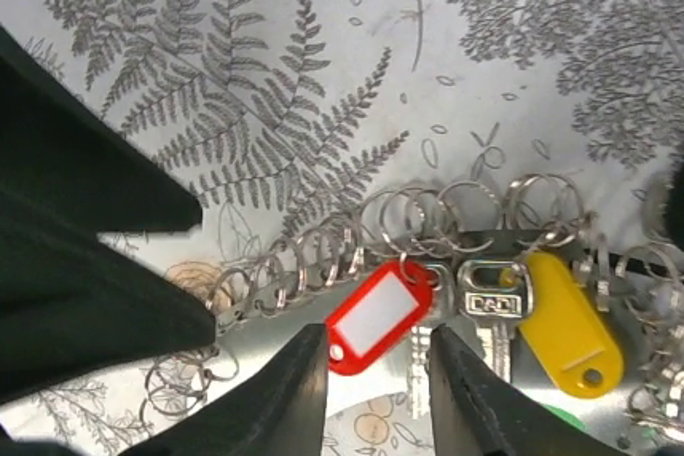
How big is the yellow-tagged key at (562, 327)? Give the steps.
Actual span ≈ 4.2 cm
Endpoints: (529, 274), (603, 393)
Span in the image = √((603 − 529)² + (393 − 274)²) = 140 px
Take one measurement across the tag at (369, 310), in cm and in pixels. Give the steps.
Actual span ≈ 2.1 cm
Endpoints: (354, 294), (397, 339)
Span in the image = √((397 − 354)² + (339 − 294)²) = 62 px
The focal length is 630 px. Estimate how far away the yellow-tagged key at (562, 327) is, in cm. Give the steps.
Depth = focal length × actual span / span in the image = 630 × 4.2 / 140 = 18.9 cm
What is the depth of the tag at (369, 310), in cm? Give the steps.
Depth = focal length × actual span / span in the image = 630 × 2.1 / 62 = 21.3 cm
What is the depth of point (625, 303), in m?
0.19
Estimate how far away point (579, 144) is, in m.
0.19
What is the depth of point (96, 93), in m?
0.24
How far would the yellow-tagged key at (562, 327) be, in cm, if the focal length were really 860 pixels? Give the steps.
Depth = focal length × actual span / span in the image = 860 × 4.2 / 140 = 25.8 cm
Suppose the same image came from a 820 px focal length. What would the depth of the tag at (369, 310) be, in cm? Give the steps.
Depth = focal length × actual span / span in the image = 820 × 2.1 / 62 = 27.8 cm
